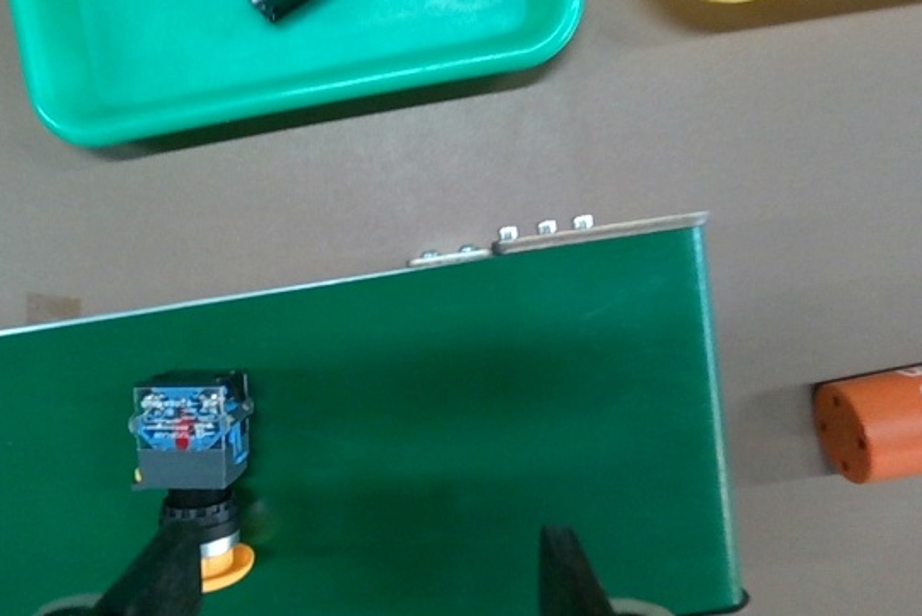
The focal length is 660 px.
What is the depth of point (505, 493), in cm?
25.6
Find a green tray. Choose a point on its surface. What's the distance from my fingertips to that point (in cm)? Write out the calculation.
Where the fingertips would meet: pixel (375, 548), depth ≈ 16.4 cm
Green tray: pixel (144, 41), depth ≈ 31.8 cm
Ahead = object depth - fingertip depth = 31.8 - 16.4 = 15.4 cm
Right of the fingertips ≈ -12.2 cm
Down from the fingertips ≈ -18.9 cm
Total distance = √(ahead² + right² + down²) = √(15.4² + (-12.2)² + (-18.9)²) = 27.3 cm
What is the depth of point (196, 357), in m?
0.258
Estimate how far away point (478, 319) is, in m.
0.249
